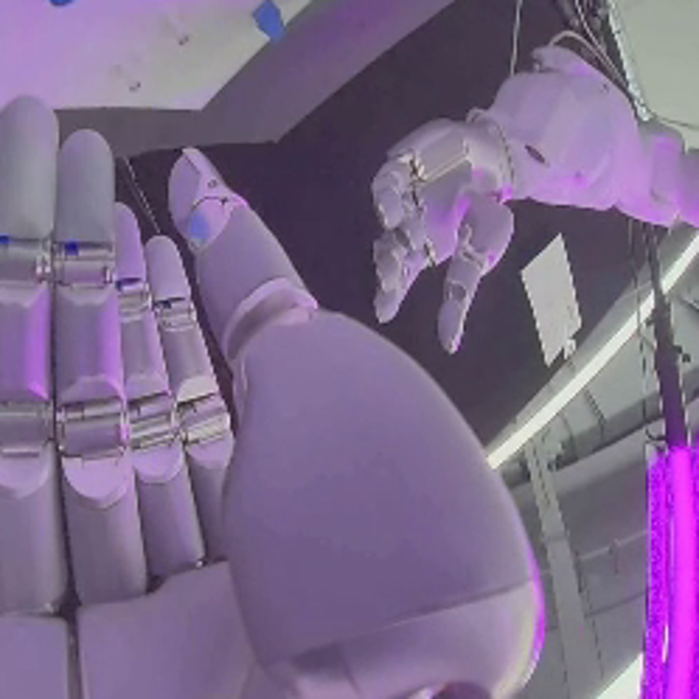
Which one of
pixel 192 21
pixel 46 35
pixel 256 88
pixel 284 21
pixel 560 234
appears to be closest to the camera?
pixel 46 35

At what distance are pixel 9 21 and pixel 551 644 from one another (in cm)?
337.0

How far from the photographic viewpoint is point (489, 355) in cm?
120.1

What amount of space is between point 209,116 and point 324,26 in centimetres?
15.6

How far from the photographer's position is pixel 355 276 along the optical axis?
103.8 centimetres

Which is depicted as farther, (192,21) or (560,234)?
(560,234)

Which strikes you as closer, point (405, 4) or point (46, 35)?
point (46, 35)

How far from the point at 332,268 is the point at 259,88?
0.612 m

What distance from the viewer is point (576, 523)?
8.871ft

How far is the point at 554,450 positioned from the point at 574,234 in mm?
2543

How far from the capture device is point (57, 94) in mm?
155

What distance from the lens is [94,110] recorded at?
0.658ft

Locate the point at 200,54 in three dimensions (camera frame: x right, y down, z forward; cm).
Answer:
(-11.0, -18.8, 24.8)

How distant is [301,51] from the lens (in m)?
0.394

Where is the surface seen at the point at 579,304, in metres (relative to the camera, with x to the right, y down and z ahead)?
(0.864, -0.124, 1.301)

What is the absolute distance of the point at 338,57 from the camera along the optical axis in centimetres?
51.1

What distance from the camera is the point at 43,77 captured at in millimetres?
135

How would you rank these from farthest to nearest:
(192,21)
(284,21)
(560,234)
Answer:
(560,234), (284,21), (192,21)

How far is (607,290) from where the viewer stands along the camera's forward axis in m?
1.346

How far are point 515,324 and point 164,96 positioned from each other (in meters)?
1.188

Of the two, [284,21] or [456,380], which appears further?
[456,380]

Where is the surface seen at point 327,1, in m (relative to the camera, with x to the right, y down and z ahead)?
(-0.010, -0.270, 0.310)

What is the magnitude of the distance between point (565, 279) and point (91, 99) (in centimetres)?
142.9
